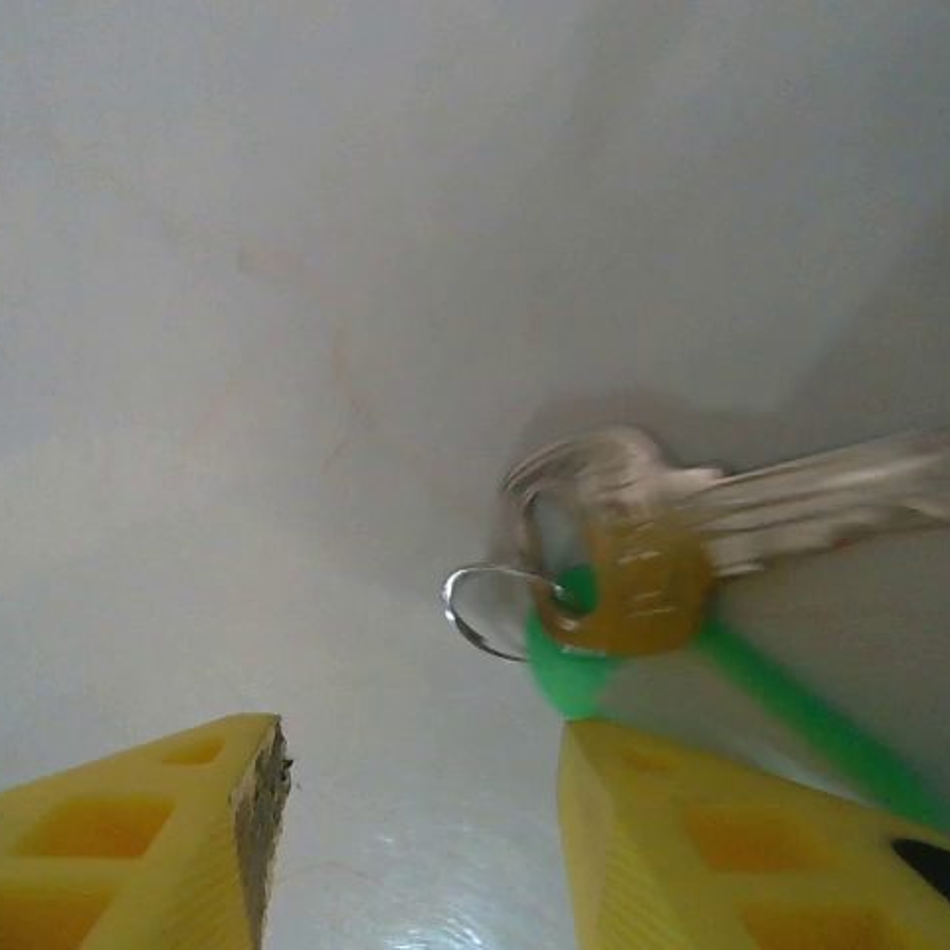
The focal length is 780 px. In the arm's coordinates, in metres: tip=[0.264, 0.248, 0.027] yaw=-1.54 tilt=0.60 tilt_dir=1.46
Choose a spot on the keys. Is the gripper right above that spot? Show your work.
Keys: pixel (634, 565)
Going straight down, the gripper lands at: (484, 688)
Offset right in the picture ≈ 0.019 m
Offset up in the picture ≈ 0.024 m
Picture right, in the arm's axes = (cos(yaw), sin(yaw)) = (cos(-1.54), sin(-1.54)) = (0.031, -1.000)
Picture up, in the arm's axes = (-sin(yaw), cos(yaw)) = (1.000, 0.031)
Move = offset right * picture right + offset up * picture up = 0.019 * (0.031, -1.000) + 0.024 * (1.000, 0.031) = (0.025, -0.018) m
New position = tip + move = (0.264, 0.248) + (0.025, -0.018) = (0.289, 0.230) m
Length of the move = sqrt(0.025^2 + (-0.018)^2) = 0.031 m
Lined up (within 0.02 m)? 0.031 >= 0.02, so no
